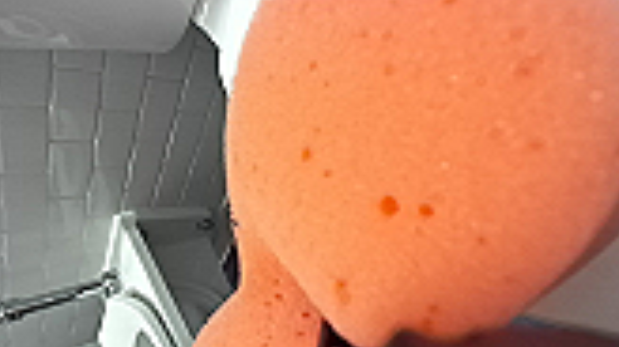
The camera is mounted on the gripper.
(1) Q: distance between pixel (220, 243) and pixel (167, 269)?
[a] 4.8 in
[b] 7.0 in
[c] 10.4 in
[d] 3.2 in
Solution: c
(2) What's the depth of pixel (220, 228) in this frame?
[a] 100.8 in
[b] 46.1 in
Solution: b
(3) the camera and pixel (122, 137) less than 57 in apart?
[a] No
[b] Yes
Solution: b
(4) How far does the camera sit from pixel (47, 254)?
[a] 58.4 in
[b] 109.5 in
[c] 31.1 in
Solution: c
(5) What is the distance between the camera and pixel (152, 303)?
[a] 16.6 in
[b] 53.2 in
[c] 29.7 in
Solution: c
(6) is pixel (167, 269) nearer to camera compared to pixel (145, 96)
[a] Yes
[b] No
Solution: b
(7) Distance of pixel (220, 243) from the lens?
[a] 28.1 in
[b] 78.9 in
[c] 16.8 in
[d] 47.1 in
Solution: d
